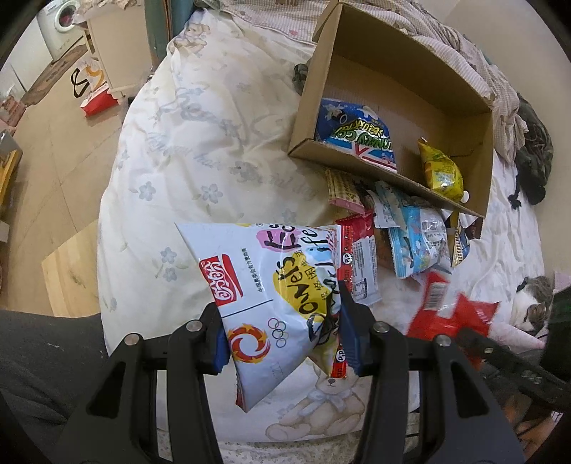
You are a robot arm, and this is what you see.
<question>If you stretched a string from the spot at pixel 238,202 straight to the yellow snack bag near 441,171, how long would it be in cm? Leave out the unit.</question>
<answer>26.6</answer>
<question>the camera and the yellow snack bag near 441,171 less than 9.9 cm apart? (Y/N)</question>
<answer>N</answer>
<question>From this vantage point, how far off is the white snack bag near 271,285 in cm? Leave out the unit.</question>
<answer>8.6</answer>
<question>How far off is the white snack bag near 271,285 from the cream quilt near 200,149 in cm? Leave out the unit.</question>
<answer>19.7</answer>
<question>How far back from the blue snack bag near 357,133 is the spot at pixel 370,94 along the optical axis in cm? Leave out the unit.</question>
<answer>5.2</answer>
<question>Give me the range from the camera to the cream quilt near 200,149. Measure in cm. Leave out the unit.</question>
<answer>22.1</answer>
